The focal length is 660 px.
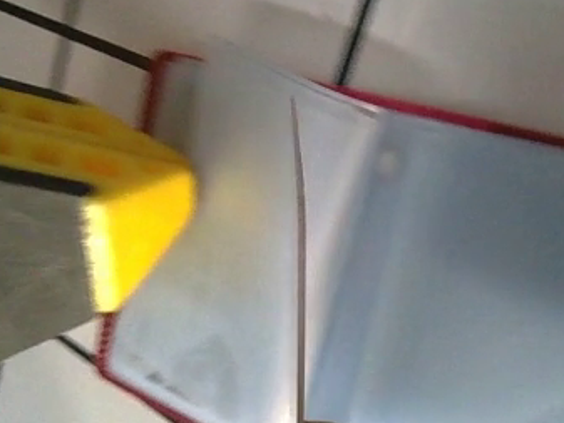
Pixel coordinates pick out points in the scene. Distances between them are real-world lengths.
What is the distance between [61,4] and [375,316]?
0.472 ft

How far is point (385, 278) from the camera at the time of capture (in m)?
0.153

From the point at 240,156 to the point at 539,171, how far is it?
7.2cm

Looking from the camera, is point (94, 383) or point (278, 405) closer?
point (278, 405)

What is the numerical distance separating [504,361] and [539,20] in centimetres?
7.4

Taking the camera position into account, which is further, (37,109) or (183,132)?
(183,132)

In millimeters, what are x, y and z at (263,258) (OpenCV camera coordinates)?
(-5, 12, 168)

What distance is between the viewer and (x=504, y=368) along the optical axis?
0.141 metres

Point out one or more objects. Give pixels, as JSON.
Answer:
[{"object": "single clear sleeve", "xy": [297, 263]}]

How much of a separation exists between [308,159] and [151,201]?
3.9 cm

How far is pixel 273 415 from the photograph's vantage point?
0.561ft

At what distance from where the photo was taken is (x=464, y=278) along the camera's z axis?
145 mm

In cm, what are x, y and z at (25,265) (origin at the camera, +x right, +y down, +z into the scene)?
(-5.6, 1.2, 14.3)

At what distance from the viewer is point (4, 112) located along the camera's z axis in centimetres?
16.1

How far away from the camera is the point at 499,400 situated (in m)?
0.142

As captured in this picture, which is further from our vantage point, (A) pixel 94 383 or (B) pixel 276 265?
(A) pixel 94 383

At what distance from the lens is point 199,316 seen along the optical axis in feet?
0.593

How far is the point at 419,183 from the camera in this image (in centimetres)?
15.3
